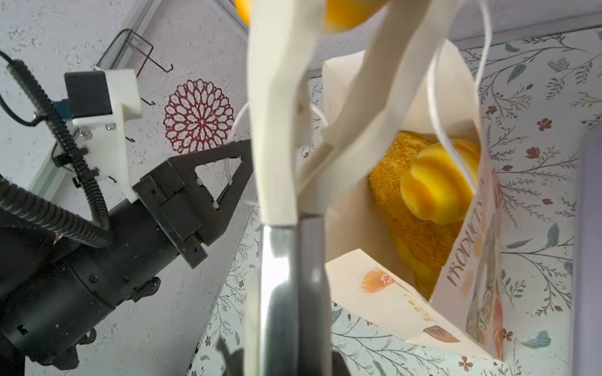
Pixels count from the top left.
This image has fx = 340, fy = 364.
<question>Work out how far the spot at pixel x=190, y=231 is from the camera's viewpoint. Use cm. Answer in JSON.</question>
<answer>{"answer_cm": 22.3}</answer>
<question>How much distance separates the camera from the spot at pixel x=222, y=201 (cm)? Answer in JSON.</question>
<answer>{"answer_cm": 26.4}</answer>
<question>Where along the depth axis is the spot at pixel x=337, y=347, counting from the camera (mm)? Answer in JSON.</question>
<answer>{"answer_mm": 504}</answer>
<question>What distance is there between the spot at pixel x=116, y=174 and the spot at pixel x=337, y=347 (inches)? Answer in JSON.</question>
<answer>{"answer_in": 15.5}</answer>
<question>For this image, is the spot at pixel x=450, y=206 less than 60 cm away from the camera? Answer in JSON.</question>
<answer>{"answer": true}</answer>
